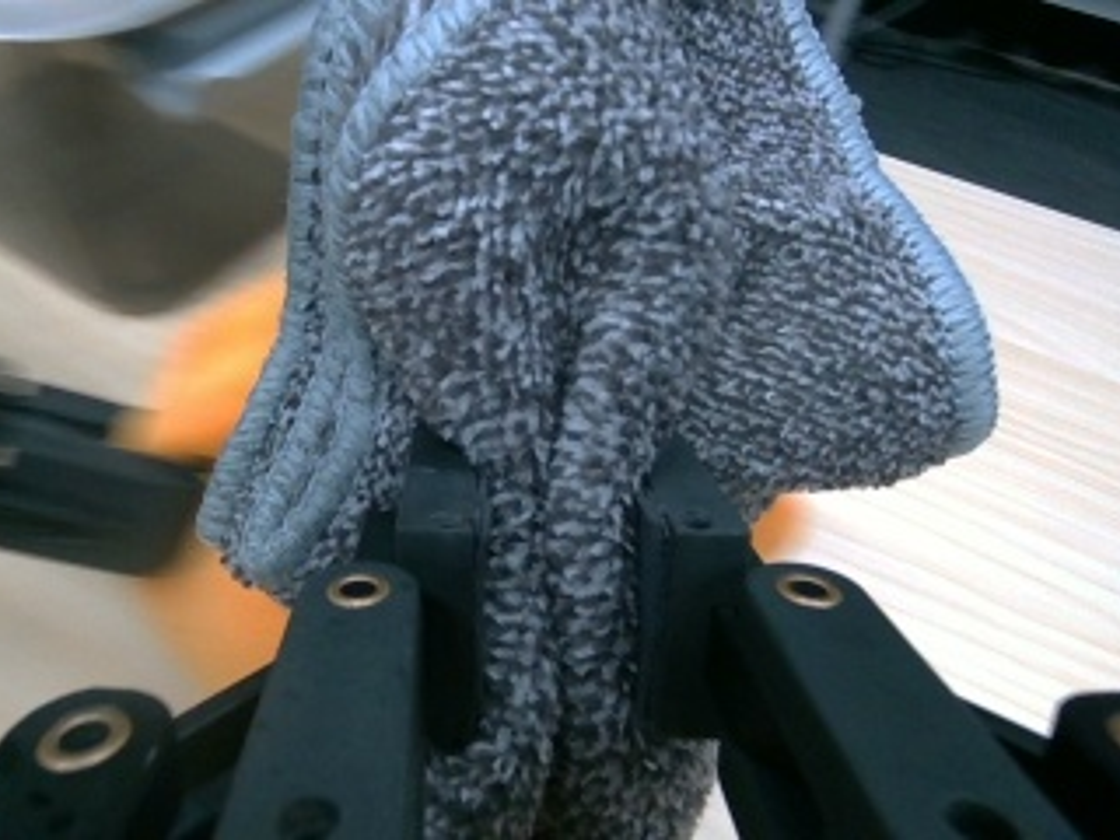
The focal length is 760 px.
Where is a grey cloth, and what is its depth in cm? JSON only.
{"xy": [607, 264], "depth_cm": 8.3}
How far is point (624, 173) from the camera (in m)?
0.08
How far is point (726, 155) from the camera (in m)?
0.09
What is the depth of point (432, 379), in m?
0.08
